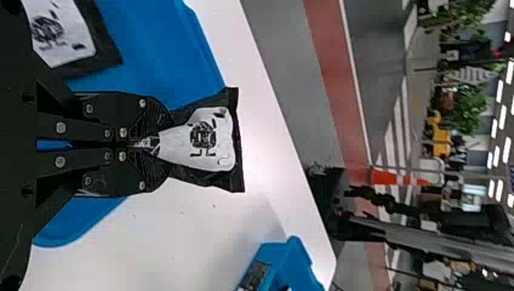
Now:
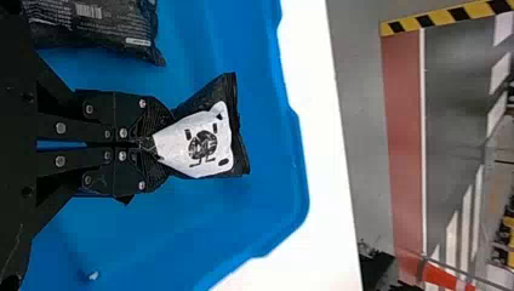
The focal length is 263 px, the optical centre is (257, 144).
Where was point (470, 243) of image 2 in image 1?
[405, 145]
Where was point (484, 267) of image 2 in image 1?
[417, 161]
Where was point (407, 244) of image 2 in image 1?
[355, 158]
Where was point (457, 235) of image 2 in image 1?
[394, 142]
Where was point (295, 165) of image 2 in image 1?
[205, 62]
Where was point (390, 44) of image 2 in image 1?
out of view
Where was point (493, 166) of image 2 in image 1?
[414, 75]
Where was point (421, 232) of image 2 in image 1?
[364, 145]
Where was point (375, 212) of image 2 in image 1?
[322, 137]
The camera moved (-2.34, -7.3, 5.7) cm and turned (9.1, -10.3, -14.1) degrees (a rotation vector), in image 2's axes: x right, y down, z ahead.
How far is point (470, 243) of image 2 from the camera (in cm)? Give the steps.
In image 1: (405, 145)
Lens distortion: small
With the camera's turn undone = (405, 145) rotated by (-9.1, 10.3, 14.1) degrees = (469, 238)
Parallax in y = 238 - 243 = -5 px, too small to triangulate
Estimated depth ~ 537.6 cm
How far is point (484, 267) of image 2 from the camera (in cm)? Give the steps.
In image 1: (417, 161)
Lens distortion: small
With the camera's turn undone = (417, 161) rotated by (-9.1, 10.3, 14.1) degrees = (482, 262)
Parallax in y = 262 - 267 = -5 px, too small to triangulate
Estimated depth ~ 678.5 cm
